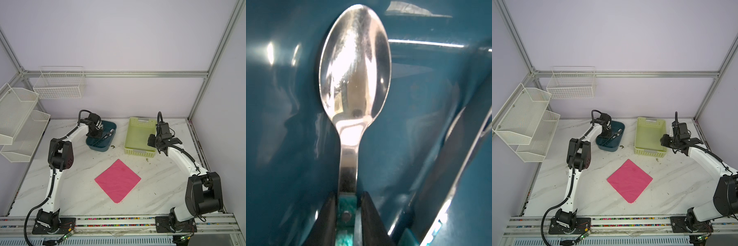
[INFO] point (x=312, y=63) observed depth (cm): 7.6
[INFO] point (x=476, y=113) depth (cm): 9.0
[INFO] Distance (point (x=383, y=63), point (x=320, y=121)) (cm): 5.0
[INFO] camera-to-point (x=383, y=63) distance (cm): 7.9
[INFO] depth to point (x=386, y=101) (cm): 9.2
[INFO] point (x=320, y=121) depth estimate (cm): 8.7
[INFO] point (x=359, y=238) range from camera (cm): 8.9
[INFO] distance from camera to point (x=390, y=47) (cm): 8.6
